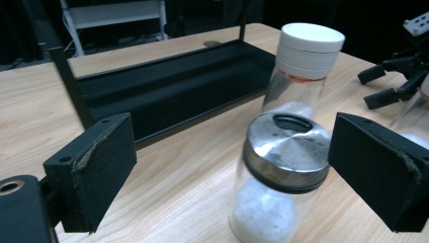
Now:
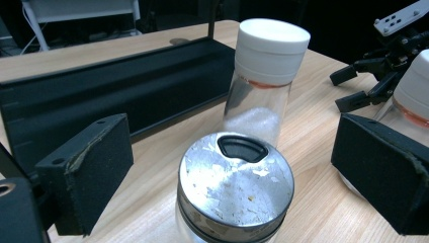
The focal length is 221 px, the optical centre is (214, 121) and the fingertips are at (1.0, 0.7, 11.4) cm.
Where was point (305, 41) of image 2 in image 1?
[340, 41]
